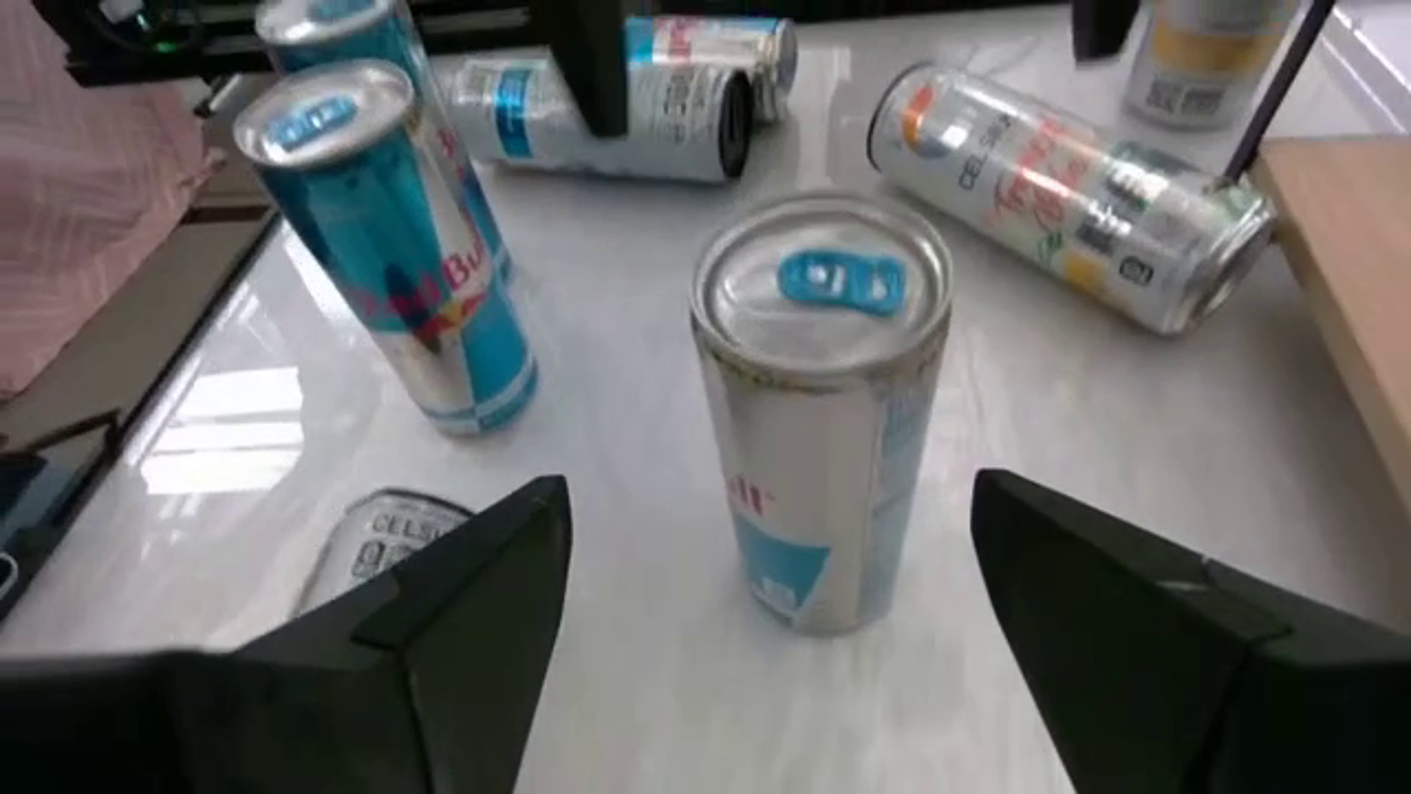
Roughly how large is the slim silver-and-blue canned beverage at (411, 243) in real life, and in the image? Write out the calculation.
Physical span: about 13.8 cm
Opposite edges: (298, 74), (521, 408)
Apparent span = sqrt((521 - 298)^2 + (408 - 74)^2) = 402 px
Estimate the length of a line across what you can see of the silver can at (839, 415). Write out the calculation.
Physical span: about 4.8 cm
Opposite edges: (706, 389), (924, 432)
Apparent span = sqrt((924 - 706)^2 + (432 - 389)^2) = 222 px
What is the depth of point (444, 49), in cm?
51.2
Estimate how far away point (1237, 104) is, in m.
0.339
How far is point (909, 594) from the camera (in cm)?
23.4
